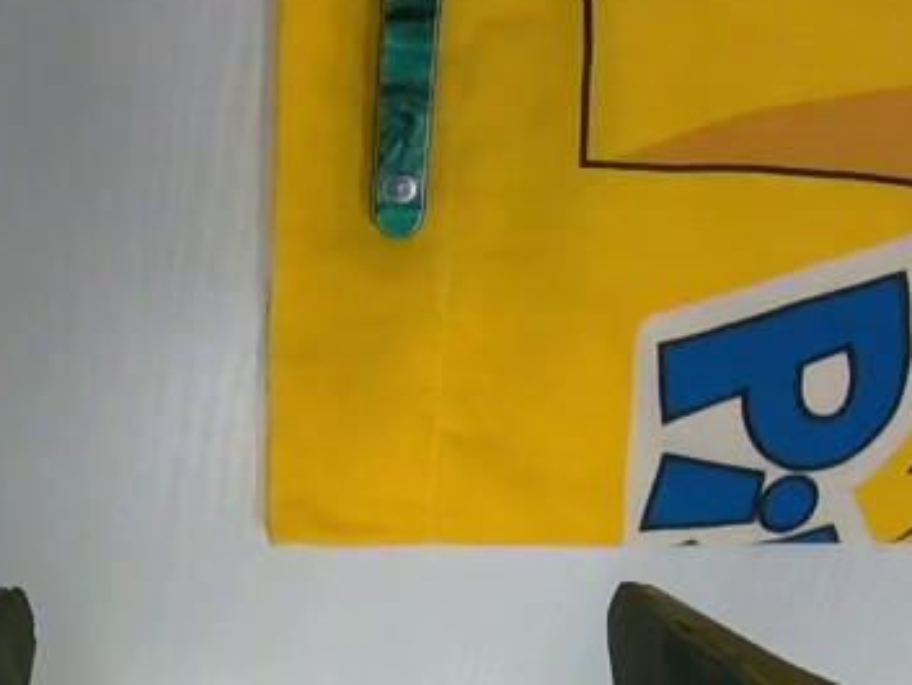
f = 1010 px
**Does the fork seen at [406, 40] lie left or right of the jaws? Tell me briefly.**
Right for the fork seen at [406, 40].

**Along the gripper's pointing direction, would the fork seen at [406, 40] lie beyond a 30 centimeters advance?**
no

